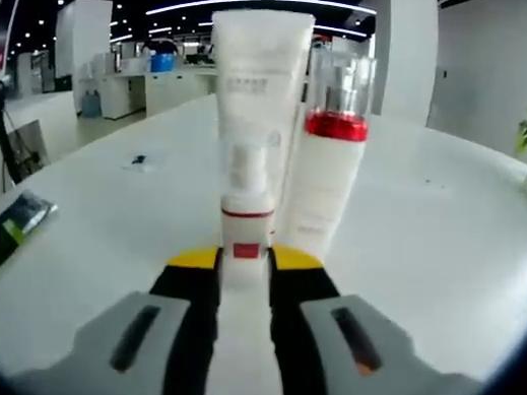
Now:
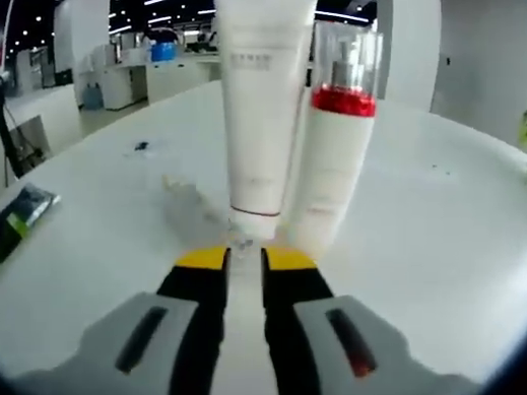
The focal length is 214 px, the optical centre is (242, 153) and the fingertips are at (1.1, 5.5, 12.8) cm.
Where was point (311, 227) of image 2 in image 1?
[301, 244]
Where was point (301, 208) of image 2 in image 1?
[291, 226]
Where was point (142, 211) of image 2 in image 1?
[138, 223]
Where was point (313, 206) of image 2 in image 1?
[303, 225]
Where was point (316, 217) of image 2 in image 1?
[306, 235]
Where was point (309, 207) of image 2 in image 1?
[299, 225]
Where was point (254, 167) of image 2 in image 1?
[248, 186]
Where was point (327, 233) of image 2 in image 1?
[318, 248]
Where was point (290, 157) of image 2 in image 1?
[283, 178]
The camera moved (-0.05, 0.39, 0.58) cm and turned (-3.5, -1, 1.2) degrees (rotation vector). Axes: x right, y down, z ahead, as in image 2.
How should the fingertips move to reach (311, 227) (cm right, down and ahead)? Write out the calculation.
Same point in image 1: (301, 244)
Lens distortion: small
With the camera's turn undone = (301, 244) rotated by (3.5, 1, -1.2) degrees = (305, 228)
Shift in x = 305 - 311 = -6 px, too small to triangulate
Depth ~ 14.1 cm
Right of the camera ~ 4.9 cm
Down from the camera ~ 5.4 cm
Offset = (right, down, depth) - fingertips = (4.9, 5.4, 14.1) - (1.1, 5.5, 12.8) = (3.8, -0.1, 1.3) cm
Between the fingers? maybe
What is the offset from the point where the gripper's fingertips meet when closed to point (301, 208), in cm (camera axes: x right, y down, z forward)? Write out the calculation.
Same point in image 1: (291, 226)
Lens distortion: small
With the camera's turn undone = (291, 226) rotated by (3.5, 1, -1.2) degrees = (295, 211)
Shift in x = 295 - 301 = -6 px, too small to triangulate
Depth ~ 13.9 cm
Right of the camera ~ 4.0 cm
Down from the camera ~ 3.8 cm
Offset = (right, down, depth) - fingertips = (4.0, 3.8, 13.9) - (1.1, 5.5, 12.8) = (2.9, -1.7, 1.1) cm
Between the fingers? maybe
